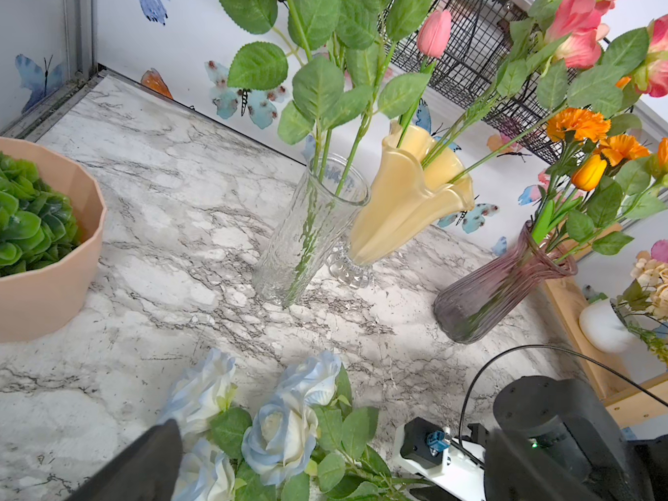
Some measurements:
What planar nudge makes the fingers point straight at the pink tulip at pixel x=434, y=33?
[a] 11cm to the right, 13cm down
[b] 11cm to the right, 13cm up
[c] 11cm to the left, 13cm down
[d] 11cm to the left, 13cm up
[b]
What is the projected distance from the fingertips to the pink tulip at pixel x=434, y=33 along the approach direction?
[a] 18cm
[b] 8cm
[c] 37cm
[c]
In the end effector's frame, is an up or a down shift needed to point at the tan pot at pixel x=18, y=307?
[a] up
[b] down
[b]
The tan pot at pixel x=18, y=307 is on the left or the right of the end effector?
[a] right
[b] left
[b]
